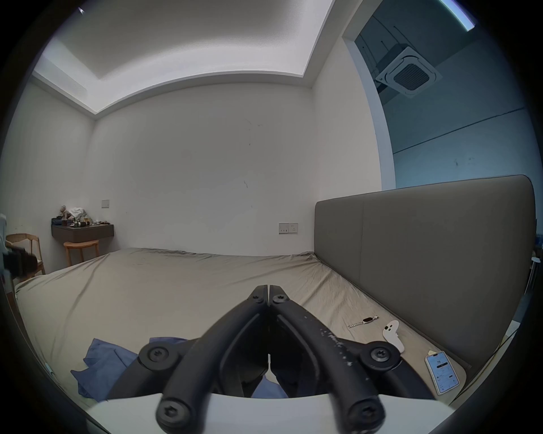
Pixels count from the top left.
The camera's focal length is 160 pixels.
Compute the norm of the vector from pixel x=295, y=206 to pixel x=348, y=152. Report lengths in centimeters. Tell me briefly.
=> Pixel x=348, y=152 lies at a distance from pixel x=295, y=206 of about 69.1 cm.
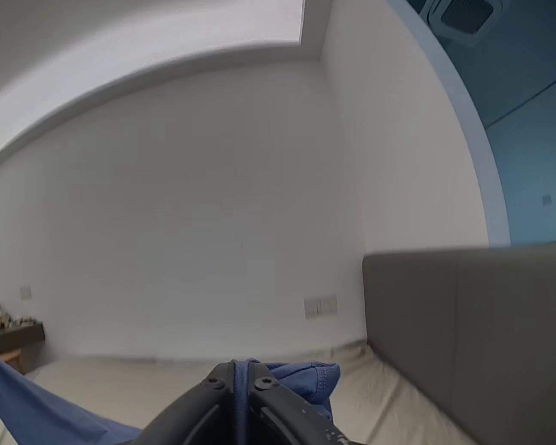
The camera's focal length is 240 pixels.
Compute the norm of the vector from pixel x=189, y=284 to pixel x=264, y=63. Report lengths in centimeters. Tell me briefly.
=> Pixel x=264, y=63 lies at a distance from pixel x=189, y=284 of about 152.8 cm.
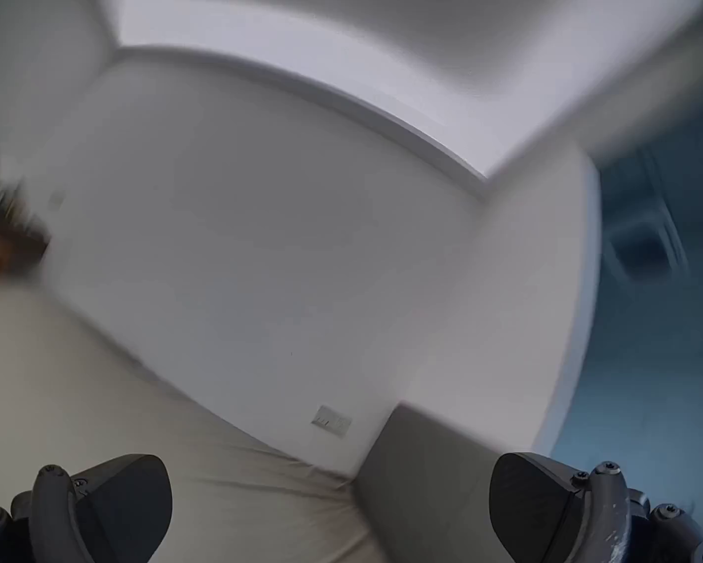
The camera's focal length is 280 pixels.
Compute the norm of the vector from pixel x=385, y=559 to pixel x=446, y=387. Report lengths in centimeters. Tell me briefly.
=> Pixel x=446, y=387 lies at a distance from pixel x=385, y=559 of about 75.6 cm.
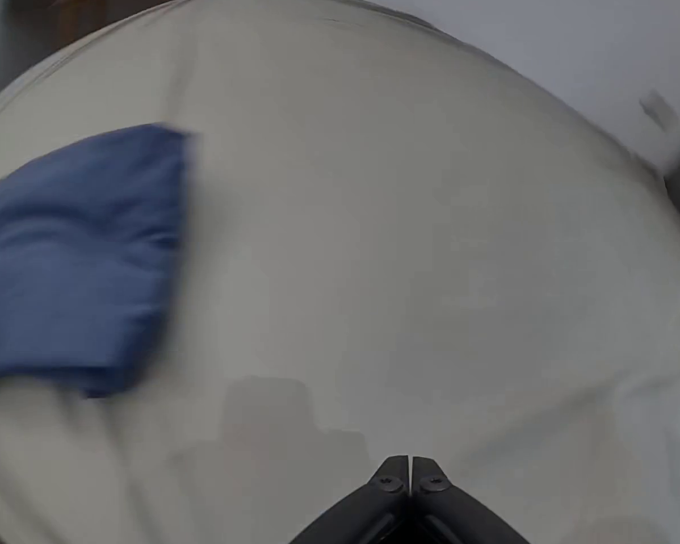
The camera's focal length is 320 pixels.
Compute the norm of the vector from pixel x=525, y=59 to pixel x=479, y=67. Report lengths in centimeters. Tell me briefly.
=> Pixel x=479, y=67 lies at a distance from pixel x=525, y=59 of about 39.2 cm.
